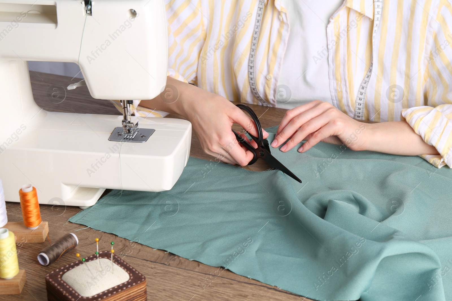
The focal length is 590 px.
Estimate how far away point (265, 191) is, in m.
0.883
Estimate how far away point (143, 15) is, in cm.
78.2
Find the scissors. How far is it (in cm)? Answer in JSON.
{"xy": [261, 146], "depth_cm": 92.9}
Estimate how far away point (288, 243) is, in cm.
77.2
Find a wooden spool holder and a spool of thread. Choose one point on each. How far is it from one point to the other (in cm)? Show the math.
Wooden spool holder: at (28, 233), depth ≈ 77.3 cm
Spool of thread: at (30, 206), depth ≈ 77.1 cm
Gap across the image ≈ 3.5 cm
Depth gap = 77.3 − 77.1 = 0.2 cm
Total distance = √(gap across the image² + depth gap²) = √(3.5² + 0.2²) = 3.5 cm
